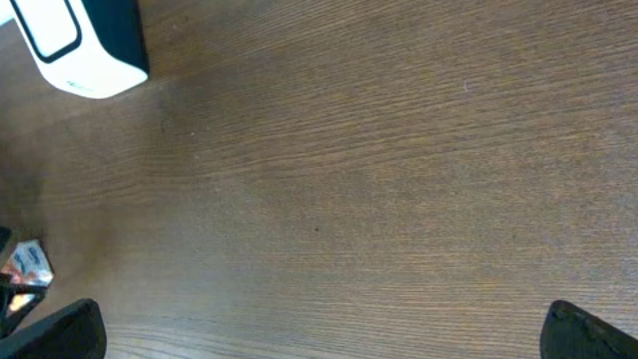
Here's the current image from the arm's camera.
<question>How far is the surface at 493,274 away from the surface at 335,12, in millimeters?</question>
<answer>212 mm.</answer>
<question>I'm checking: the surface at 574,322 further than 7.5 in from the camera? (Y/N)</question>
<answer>N.</answer>
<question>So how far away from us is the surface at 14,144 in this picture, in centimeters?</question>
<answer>55.5 cm.</answer>
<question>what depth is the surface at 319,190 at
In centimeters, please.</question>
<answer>33.2 cm.</answer>
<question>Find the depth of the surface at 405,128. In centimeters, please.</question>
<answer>29.6 cm.</answer>
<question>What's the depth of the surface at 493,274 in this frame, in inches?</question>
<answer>10.7 in.</answer>
